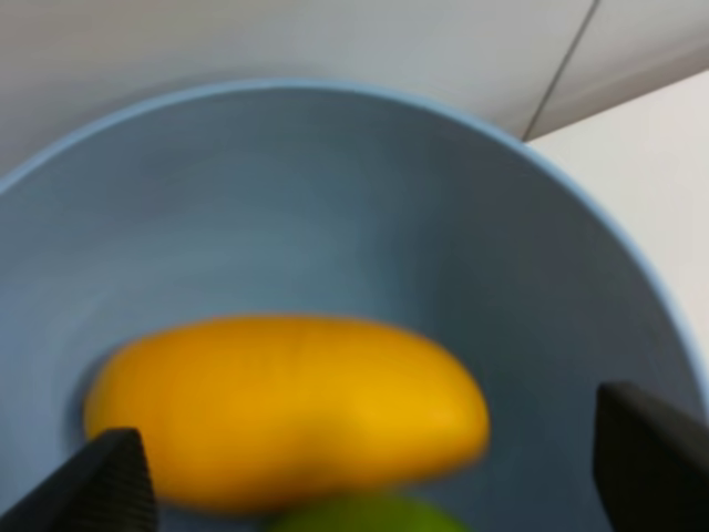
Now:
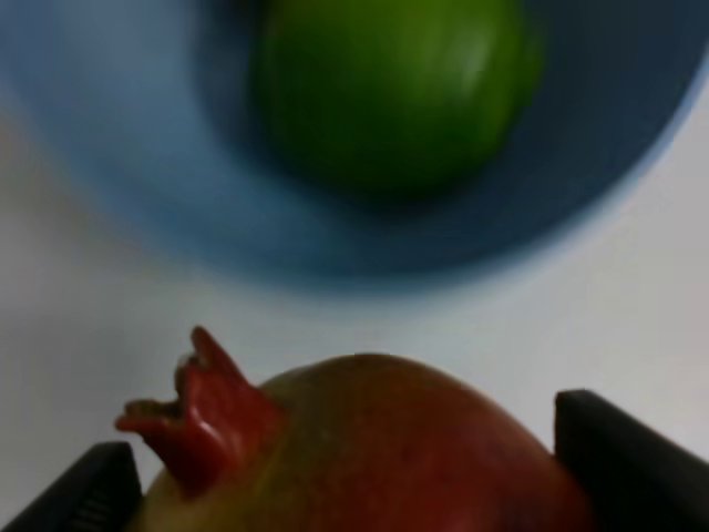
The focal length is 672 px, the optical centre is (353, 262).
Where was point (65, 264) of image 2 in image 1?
out of view
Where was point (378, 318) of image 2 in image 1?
out of view
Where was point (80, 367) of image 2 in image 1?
out of view
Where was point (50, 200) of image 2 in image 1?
out of view
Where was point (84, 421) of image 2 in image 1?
out of view
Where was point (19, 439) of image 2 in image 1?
out of view
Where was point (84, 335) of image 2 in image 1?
out of view
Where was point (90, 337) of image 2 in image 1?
out of view
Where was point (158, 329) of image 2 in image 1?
out of view
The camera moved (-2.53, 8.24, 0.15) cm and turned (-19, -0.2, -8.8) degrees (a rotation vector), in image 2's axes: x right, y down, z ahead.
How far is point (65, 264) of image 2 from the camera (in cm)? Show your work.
Match in image 1: out of view, so can't triangulate
Estimated depth ≈ 20.5 cm
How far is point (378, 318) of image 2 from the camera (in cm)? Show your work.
Match in image 1: out of view, so can't triangulate
Estimated depth ≈ 22.1 cm
